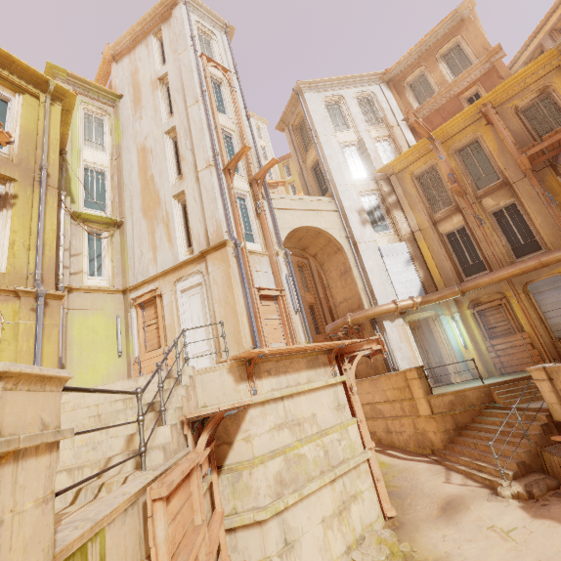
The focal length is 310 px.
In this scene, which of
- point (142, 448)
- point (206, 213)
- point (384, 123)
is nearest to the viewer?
point (142, 448)

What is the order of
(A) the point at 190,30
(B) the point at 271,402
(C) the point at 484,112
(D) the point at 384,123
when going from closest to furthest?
(B) the point at 271,402
(C) the point at 484,112
(A) the point at 190,30
(D) the point at 384,123

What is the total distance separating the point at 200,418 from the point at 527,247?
15946mm

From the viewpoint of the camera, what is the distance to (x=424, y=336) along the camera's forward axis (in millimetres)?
18038

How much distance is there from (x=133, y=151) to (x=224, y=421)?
14.9 metres

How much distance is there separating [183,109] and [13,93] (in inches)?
263

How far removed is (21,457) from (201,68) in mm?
18746

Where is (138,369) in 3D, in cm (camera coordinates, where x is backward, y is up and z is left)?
(-1247, -357, 571)

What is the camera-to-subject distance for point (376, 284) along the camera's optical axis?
1637cm

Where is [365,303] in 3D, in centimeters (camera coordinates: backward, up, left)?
(-1634, -117, -434)

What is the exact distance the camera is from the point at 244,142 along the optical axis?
15.5 meters

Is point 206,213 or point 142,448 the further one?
point 206,213

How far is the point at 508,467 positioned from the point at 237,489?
7888mm

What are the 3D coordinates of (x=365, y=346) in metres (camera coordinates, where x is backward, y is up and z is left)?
(-10.74, -2.22, -2.84)

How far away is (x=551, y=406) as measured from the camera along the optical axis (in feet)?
30.9

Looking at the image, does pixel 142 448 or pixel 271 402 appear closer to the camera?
pixel 142 448

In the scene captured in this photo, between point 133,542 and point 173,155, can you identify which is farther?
point 173,155

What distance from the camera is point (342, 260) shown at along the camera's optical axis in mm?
17640

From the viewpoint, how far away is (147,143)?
51.7 feet

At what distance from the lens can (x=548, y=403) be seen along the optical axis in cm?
949

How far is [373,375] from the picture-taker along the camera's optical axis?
16088 millimetres

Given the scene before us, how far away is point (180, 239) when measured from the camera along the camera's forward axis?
44.0 feet

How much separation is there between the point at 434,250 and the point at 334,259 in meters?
5.25
